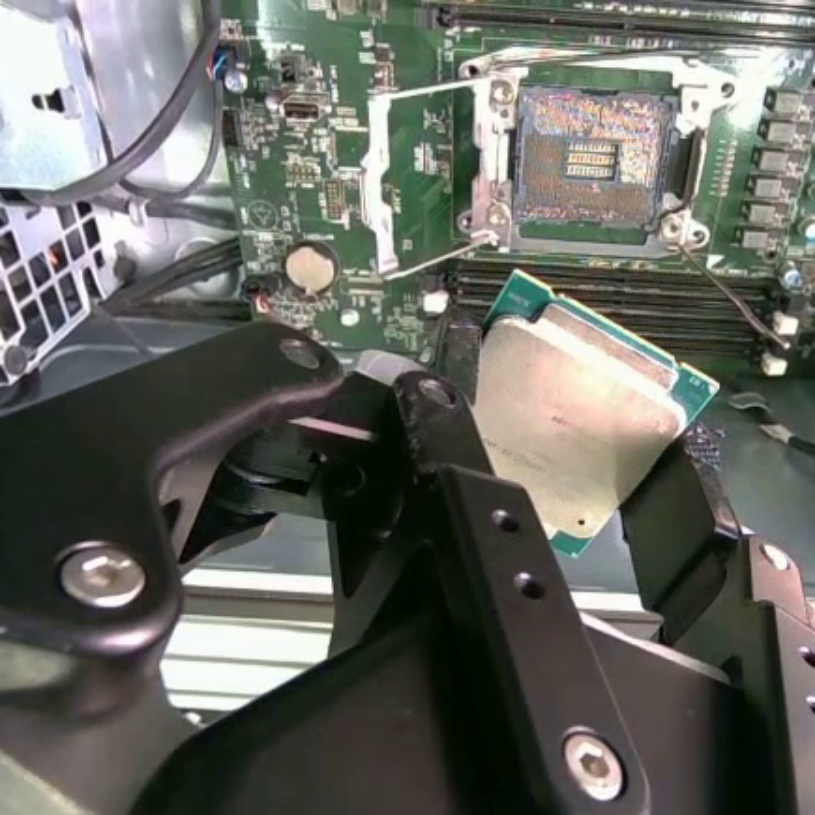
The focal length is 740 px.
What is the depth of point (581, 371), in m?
0.14
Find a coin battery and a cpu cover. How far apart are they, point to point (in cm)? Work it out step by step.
Coin battery: at (310, 266), depth ≈ 31.1 cm
Cpu cover: at (424, 178), depth ≈ 29.4 cm
Offset across the image ≈ 5.9 cm
Depth offset = 31.1 - 29.4 = 1.7 cm
Distance = sqrt(offset across the image^2 + depth offset^2) = sqrt(5.9^2 + 1.7^2) = 6.1 cm
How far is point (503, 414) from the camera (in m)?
0.14
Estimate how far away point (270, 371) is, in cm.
10.1
